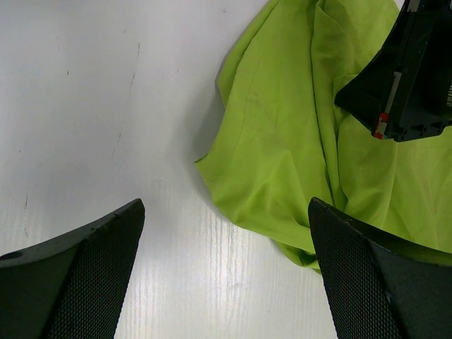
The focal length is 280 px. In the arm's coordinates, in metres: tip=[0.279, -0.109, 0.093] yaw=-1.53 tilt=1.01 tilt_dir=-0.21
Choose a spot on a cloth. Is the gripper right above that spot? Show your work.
Cloth: at (286, 148)
Where the gripper would land: (186, 200)
Error right in the picture: about 0.084 m
Error up in the picture: about 0.046 m
Picture right, in the arm's axes = (cos(yaw), sin(yaw)) = (cos(-1.53), sin(-1.53)) = (0.041, -0.999)
Picture up, in the arm's axes = (-sin(yaw), cos(yaw)) = (0.999, 0.041)
Move = error right * picture right + error up * picture up = 0.084 * (0.041, -0.999) + 0.046 * (0.999, 0.041) = (0.049, -0.082) m
Target = tip + move = (0.279, -0.109) + (0.049, -0.082) = (0.328, -0.191) m
Distance to move = sqrt(0.049^2 + (-0.082)^2) = 0.096 m
Lined up (within 0.02 m)? 0.096 >= 0.02, so no
